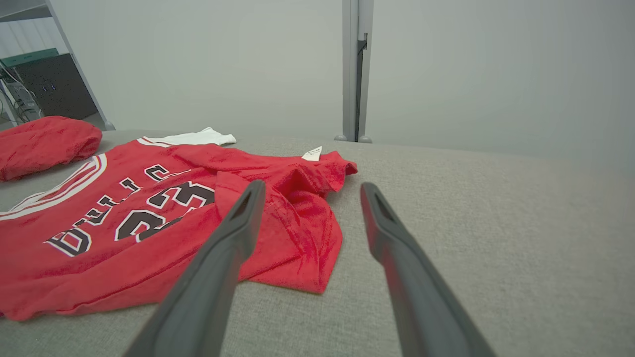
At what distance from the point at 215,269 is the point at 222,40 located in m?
0.728

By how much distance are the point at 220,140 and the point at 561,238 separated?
0.453m

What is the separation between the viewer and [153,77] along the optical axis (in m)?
0.767

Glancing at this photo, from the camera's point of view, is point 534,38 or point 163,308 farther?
point 534,38

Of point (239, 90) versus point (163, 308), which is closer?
point (163, 308)

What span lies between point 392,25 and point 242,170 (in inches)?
18.59

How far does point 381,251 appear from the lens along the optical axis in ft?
0.272

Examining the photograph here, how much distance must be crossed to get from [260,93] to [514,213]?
641 mm

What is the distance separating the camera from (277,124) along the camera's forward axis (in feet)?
2.410

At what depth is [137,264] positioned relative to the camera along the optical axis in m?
0.180

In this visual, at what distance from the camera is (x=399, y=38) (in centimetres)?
53.0

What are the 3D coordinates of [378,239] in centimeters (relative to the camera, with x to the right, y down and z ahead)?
(2.2, 2.2, 8.4)

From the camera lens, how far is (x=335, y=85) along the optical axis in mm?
624

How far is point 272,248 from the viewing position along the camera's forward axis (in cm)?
19.7

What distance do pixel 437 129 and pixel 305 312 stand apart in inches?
22.96

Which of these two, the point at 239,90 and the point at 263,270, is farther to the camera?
the point at 239,90

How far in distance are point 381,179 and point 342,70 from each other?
0.407m

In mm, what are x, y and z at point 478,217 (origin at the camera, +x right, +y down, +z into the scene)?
(159, 41, 234)

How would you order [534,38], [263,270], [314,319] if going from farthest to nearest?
[534,38] → [263,270] → [314,319]

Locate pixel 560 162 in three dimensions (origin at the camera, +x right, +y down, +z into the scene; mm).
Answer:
(337, -18, 321)

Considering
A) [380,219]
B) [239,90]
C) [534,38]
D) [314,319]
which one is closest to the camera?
[380,219]

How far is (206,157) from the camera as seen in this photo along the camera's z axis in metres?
0.312

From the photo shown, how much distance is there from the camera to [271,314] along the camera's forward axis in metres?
0.169
